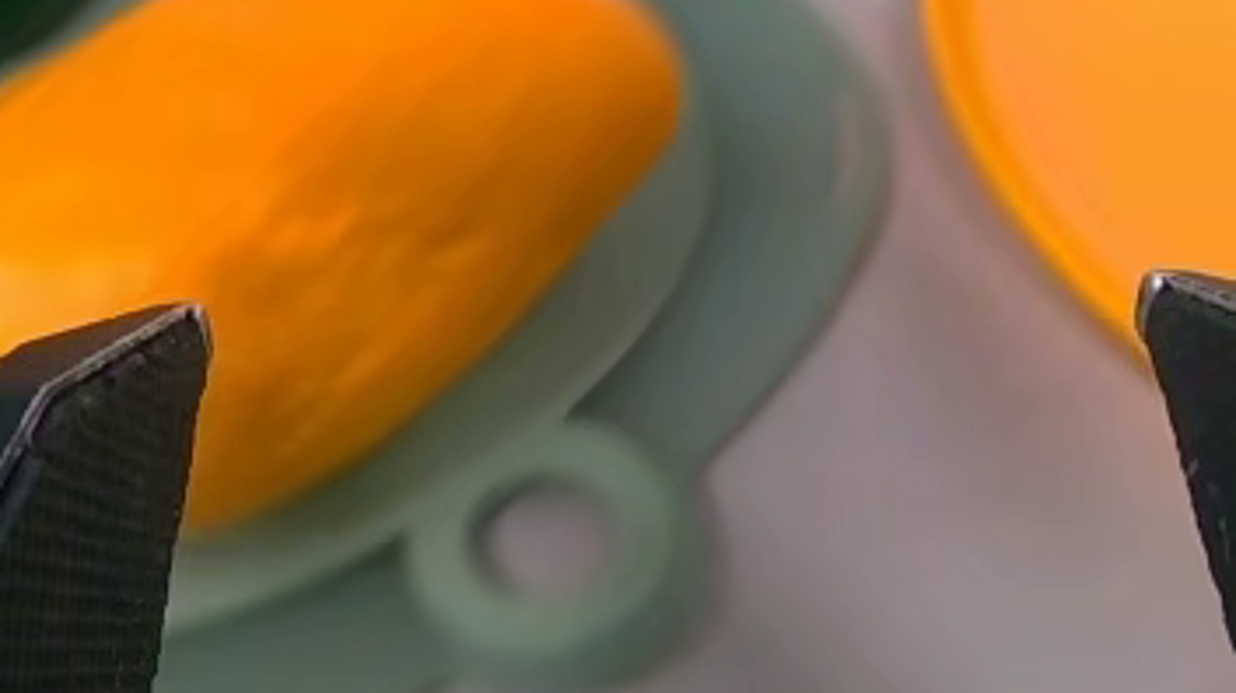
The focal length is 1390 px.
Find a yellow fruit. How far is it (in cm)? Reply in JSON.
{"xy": [348, 141], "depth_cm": 14.7}
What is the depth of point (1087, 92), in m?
0.214
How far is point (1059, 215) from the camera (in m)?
0.194
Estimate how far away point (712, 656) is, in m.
0.164
